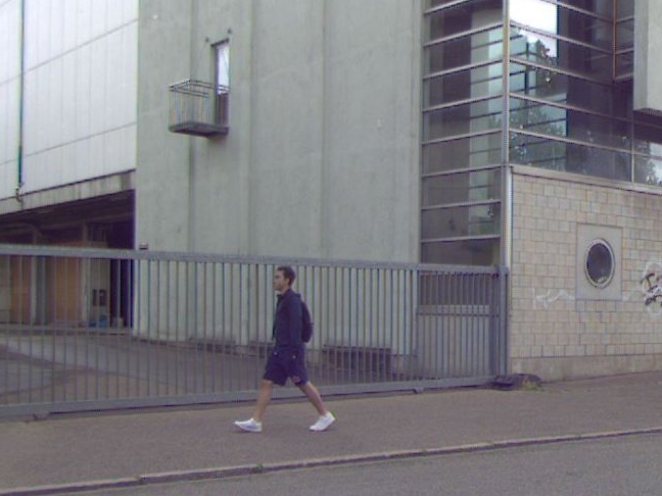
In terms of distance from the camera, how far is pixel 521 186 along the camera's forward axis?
17.6 meters

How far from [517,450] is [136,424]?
14.2 feet

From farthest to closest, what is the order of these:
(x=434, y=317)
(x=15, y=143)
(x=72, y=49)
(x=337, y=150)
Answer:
(x=15, y=143) > (x=72, y=49) > (x=337, y=150) > (x=434, y=317)

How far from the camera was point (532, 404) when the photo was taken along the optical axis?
13302 mm

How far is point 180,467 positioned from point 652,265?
1311 cm

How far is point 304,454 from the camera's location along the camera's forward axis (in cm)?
991

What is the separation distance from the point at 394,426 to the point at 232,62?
50.2 ft

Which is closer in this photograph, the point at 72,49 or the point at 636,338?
the point at 636,338

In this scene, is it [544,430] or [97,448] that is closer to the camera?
[97,448]

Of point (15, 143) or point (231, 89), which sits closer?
point (231, 89)

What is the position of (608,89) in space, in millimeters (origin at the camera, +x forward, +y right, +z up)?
(19582, 5524, 3072)

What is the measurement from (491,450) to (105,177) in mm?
26476

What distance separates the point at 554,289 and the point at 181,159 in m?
12.0

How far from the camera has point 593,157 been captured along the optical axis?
1912 centimetres

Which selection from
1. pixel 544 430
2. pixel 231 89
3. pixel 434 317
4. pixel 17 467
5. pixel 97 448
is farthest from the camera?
pixel 231 89

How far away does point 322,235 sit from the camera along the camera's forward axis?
2167 centimetres

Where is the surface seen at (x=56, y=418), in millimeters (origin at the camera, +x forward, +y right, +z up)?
(11867, -2985, -1848)

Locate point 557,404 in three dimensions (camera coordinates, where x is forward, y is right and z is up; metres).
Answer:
(13.08, 3.02, -2.02)

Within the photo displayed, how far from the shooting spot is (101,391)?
48.6ft

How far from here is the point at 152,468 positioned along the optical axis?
926cm

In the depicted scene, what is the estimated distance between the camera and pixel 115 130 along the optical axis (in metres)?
33.9

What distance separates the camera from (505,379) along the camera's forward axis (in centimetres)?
1638

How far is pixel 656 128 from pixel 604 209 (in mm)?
2383
